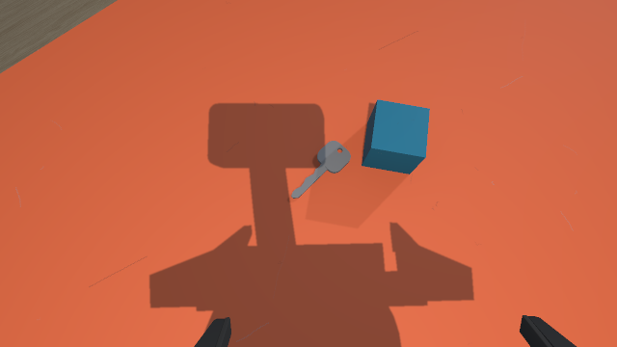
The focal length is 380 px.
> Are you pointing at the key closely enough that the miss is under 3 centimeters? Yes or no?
yes
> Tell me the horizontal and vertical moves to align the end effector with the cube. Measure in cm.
right by 4.1, up by 1.1
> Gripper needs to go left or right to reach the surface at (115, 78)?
left
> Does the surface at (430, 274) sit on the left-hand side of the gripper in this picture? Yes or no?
no
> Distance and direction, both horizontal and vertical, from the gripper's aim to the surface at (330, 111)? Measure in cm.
left by 0.2, up by 2.1
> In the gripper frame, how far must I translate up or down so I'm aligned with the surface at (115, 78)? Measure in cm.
up by 4.6
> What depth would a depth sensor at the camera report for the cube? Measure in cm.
25.4
